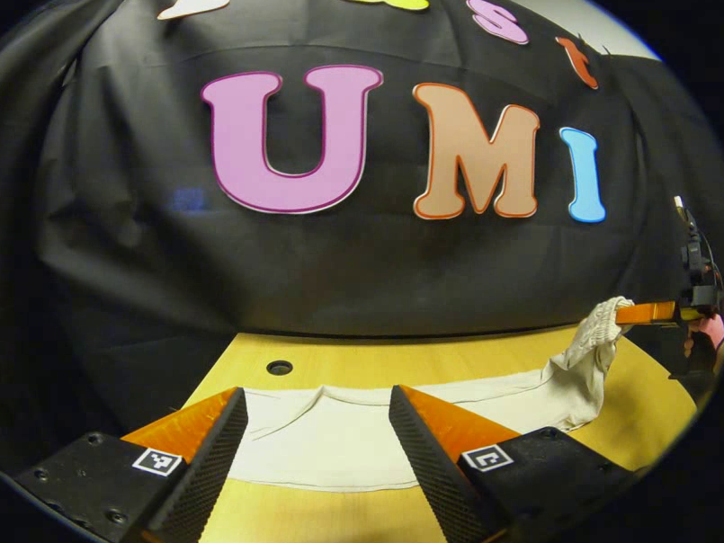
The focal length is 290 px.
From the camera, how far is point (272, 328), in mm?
617 mm
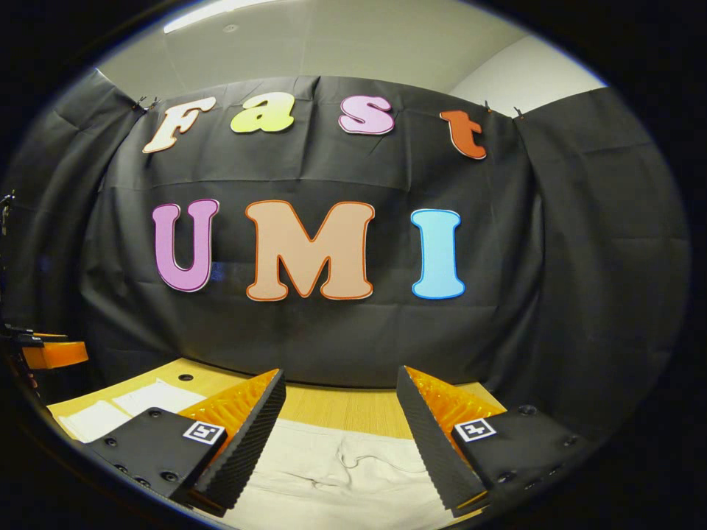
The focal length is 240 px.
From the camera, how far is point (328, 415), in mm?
500 mm
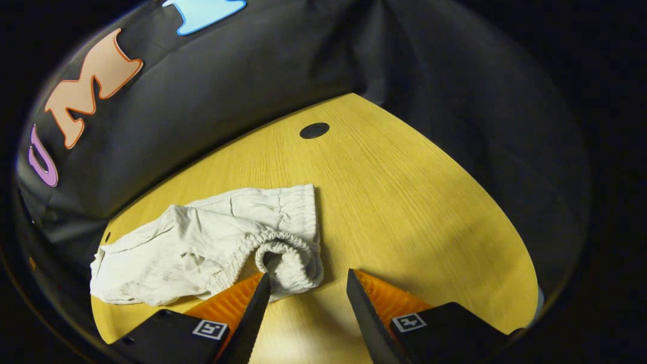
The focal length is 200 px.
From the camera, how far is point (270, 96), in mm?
358 mm
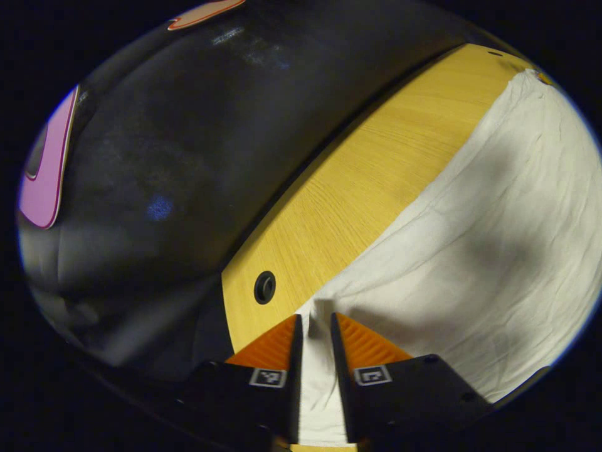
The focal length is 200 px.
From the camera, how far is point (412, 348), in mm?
92 mm
